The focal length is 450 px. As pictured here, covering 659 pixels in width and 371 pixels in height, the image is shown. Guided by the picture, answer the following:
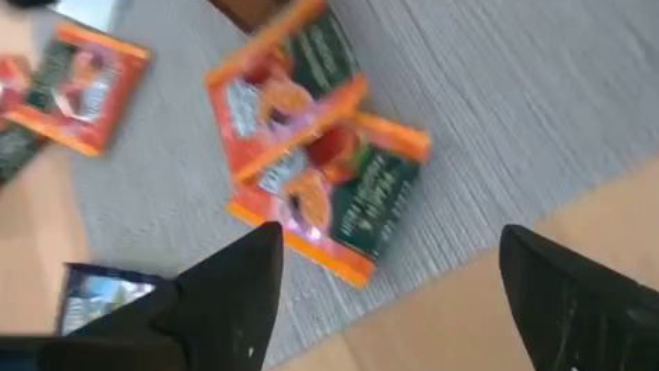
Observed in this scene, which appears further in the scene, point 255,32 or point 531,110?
point 255,32

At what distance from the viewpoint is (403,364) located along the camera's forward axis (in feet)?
0.567

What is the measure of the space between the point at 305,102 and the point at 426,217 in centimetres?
6.9

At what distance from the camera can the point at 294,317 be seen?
0.192 m

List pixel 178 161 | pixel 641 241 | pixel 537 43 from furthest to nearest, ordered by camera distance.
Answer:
pixel 178 161, pixel 537 43, pixel 641 241

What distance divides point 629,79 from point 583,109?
0.019m

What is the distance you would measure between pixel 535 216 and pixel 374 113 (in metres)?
0.076

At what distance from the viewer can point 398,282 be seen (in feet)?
0.583

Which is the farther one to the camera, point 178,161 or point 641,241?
point 178,161

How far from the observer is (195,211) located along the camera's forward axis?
21.8 centimetres

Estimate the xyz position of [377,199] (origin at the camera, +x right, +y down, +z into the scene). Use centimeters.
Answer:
(1.9, 0.5, 17.9)

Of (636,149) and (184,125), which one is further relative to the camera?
(184,125)

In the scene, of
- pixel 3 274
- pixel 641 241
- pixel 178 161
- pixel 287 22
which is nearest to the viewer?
pixel 641 241

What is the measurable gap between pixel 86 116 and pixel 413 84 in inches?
7.02

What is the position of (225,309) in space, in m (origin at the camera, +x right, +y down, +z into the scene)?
(-0.015, 0.018, 0.066)

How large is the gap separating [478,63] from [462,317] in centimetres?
9.9

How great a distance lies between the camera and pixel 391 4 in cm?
19.5

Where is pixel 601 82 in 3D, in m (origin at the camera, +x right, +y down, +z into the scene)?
(0.100, -0.038, 0.159)

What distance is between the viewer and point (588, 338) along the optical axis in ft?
0.231

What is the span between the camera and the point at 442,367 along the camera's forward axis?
0.549ft

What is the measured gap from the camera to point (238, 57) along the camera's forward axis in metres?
0.213

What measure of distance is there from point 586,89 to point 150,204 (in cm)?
20.1

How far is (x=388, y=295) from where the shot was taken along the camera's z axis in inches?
7.03
